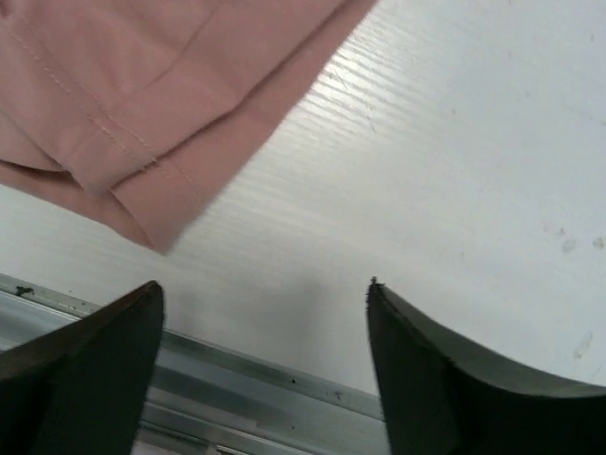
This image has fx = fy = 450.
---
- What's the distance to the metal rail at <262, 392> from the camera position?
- 20.6 cm
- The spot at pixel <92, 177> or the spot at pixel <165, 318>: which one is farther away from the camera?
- the spot at pixel <165, 318>
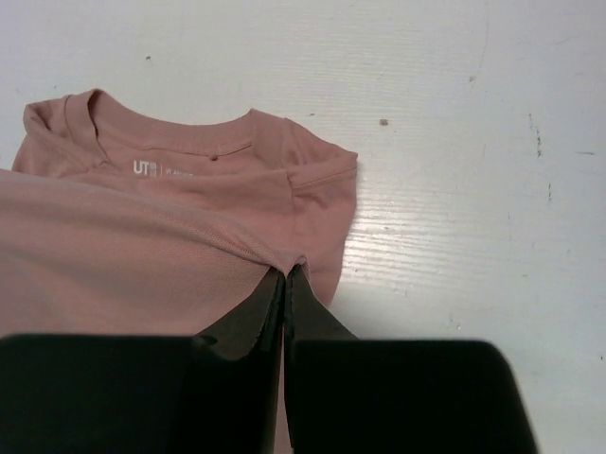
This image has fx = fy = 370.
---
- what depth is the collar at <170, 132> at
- 30.0 cm
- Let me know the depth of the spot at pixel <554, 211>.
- 25.7 cm
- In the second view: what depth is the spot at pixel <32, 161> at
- 30.5 cm
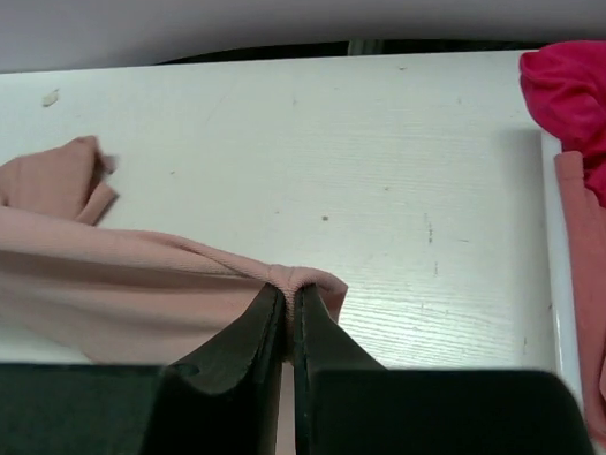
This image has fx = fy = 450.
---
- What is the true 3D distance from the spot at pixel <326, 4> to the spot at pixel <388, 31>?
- 8.5 cm
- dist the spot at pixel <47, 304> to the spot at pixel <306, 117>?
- 39.2 cm
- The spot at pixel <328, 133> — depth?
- 53.0 cm
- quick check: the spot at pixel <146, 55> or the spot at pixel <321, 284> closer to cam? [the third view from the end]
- the spot at pixel <146, 55>
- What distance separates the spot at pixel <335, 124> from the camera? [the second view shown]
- 28.6 cm
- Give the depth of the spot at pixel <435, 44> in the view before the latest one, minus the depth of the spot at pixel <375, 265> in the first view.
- 8.5 cm
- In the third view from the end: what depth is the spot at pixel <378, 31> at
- 18.6 cm
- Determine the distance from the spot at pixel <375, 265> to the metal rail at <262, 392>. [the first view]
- 8.0 cm
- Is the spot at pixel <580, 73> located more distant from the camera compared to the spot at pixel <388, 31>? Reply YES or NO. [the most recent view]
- NO
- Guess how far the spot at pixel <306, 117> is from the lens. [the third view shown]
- 54.6 cm
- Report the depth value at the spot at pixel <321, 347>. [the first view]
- 20.3 cm
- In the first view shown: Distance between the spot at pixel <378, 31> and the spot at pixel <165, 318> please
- 15.1 cm
